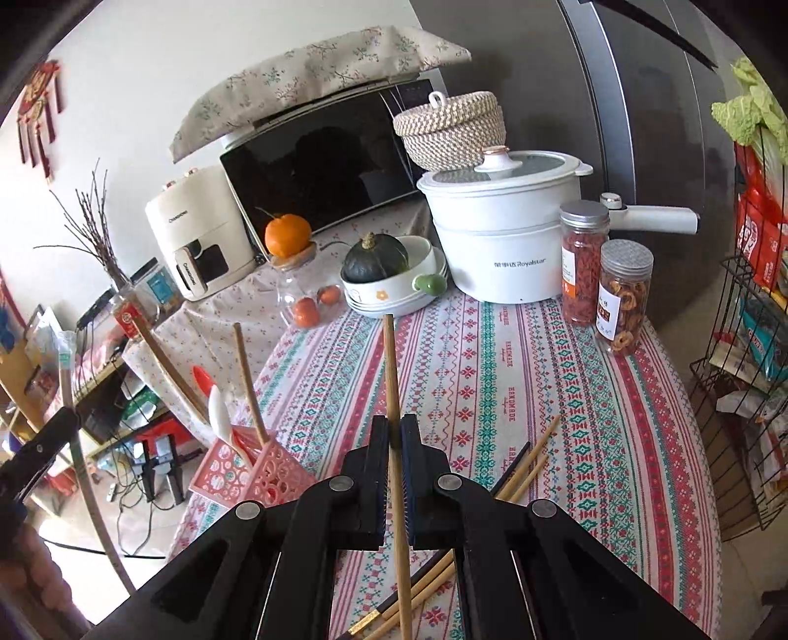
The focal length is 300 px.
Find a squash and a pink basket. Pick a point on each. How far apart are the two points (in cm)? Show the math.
Squash: pixel (378, 256), depth ≈ 42.2 cm
Pink basket: pixel (277, 478), depth ≈ 21.9 cm
Difference across the image ≈ 24.8 cm
Depth difference = 42.2 − 21.9 = 20.3 cm
Straight-line distance = √(difference across the image² + depth difference²) = √(24.8² + 20.3²) = 32.0 cm
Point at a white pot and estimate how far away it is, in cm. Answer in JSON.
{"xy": [496, 212], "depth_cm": 29.7}
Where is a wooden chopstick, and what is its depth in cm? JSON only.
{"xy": [264, 436], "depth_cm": 21.1}
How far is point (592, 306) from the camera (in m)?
0.300
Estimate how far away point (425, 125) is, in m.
0.320
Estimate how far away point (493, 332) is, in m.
0.372
